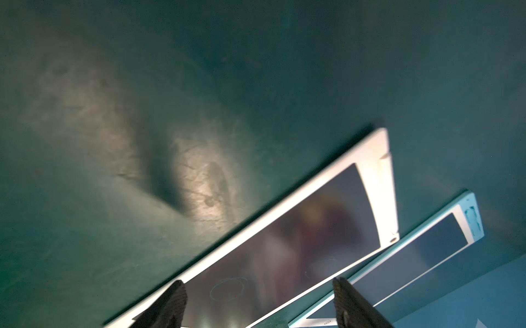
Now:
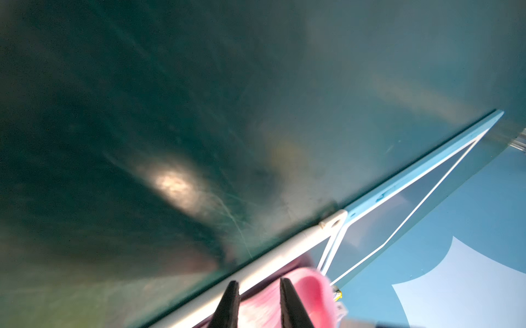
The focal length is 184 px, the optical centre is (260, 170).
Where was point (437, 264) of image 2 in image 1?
out of view
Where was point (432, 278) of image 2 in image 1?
out of view
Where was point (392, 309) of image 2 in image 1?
out of view
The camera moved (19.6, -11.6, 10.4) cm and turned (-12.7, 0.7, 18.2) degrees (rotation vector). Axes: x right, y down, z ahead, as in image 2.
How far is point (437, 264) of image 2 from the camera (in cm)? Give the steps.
Same point in image 1: out of view, so can't triangulate
Estimated depth ≈ 49.5 cm
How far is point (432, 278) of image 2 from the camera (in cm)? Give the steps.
Same point in image 1: out of view, so can't triangulate
Estimated depth ≈ 49.6 cm
